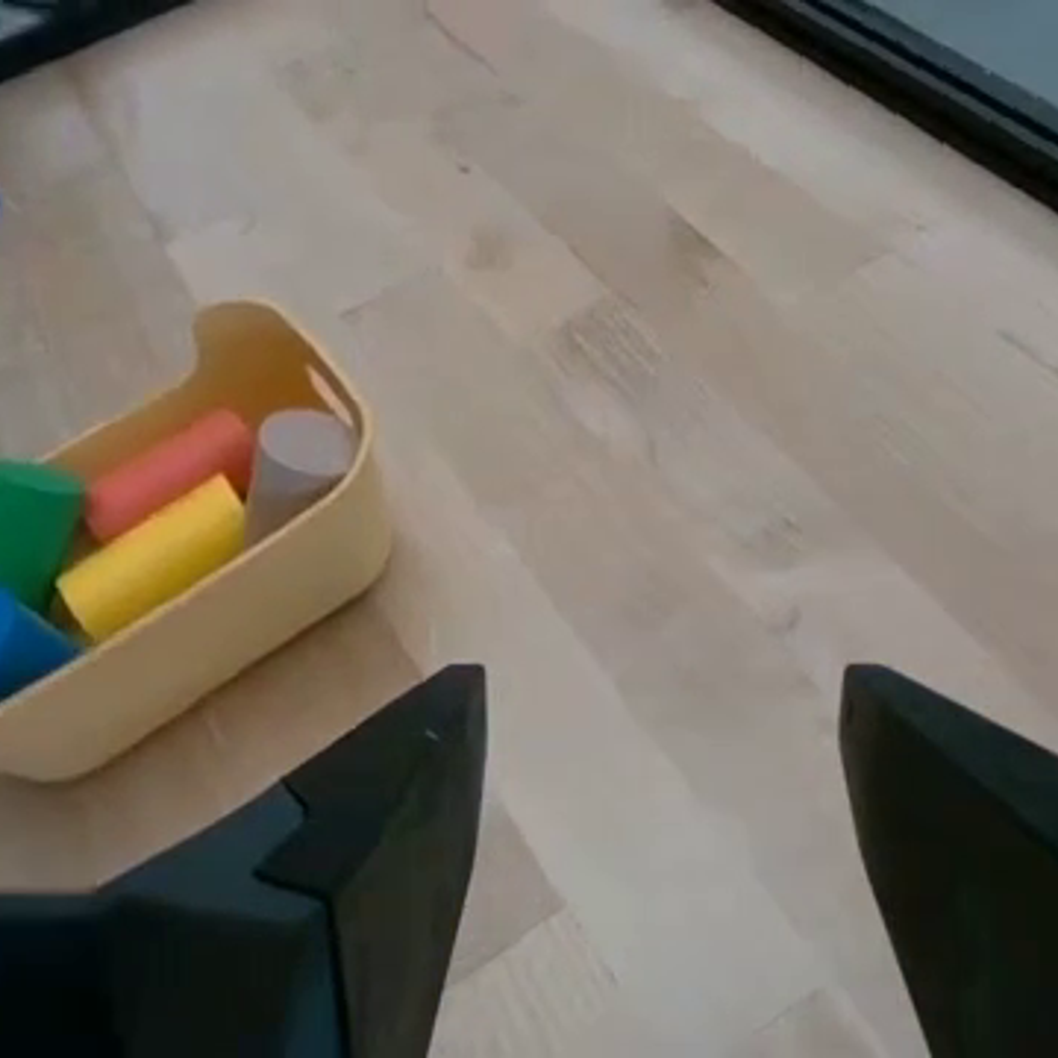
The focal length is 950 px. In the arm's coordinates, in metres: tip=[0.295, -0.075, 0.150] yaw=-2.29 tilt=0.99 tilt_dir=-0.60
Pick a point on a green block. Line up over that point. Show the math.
Green block: pixel (27, 498)
Going straight down, the gripper lands at: (728, 968)
Gap right in the image: about -0.195 m
Gap up in the image: about 0.124 m
Image right, in the arm's axes = (cos(yaw), sin(yaw)) = (cos(-2.29), sin(-2.29)) = (-0.659, -0.752)
Image up, in the arm's axes = (-sin(yaw), cos(yaw)) = (0.752, -0.659)
Move = gap right * image right + gap up * image up = -0.195 * (-0.659, -0.752) + 0.124 * (0.752, -0.659) = (0.222, 0.065) m
Goal = tip + move = (0.295, -0.075) + (0.222, 0.065) = (0.517, -0.010) m
Distance to move = sqrt(0.222^2 + 0.065^2) = 0.231 m
Already lined up (within 0.02 m)? 0.231 >= 0.02, so no
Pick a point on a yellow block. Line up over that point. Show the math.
Yellow block: pixel (151, 562)
Going straight down, the gripper lands at: (728, 968)
Gap right in the image: about -0.166 m
Gap up in the image: about 0.114 m
Image right, in the arm's axes = (cos(yaw), sin(yaw)) = (cos(-2.29), sin(-2.29)) = (-0.659, -0.752)
Image up, in the arm's axes = (-sin(yaw), cos(yaw)) = (0.752, -0.659)
Move = gap right * image right + gap up * image up = -0.166 * (-0.659, -0.752) + 0.114 * (0.752, -0.659) = (0.195, 0.050) m
Goal = tip + move = (0.295, -0.075) + (0.195, 0.050) = (0.490, -0.025) m
Distance to move = sqrt(0.195^2 + 0.050^2) = 0.201 m
Already lined up (within 0.02 m)? 0.201 >= 0.02, so no
